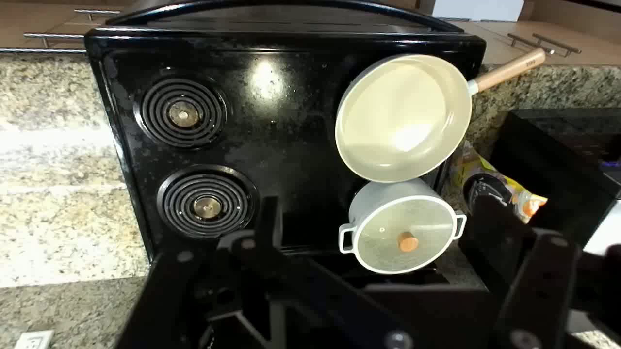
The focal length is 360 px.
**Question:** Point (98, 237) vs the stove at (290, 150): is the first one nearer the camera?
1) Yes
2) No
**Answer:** 2

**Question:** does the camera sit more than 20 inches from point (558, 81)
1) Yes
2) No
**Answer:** 1

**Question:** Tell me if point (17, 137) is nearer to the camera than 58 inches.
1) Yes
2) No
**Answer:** 1

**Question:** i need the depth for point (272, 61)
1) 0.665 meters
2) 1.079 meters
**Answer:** 1

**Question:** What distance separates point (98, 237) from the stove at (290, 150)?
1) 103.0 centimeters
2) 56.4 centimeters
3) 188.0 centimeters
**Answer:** 2

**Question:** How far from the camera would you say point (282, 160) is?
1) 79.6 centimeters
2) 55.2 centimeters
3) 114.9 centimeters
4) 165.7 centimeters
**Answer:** 1

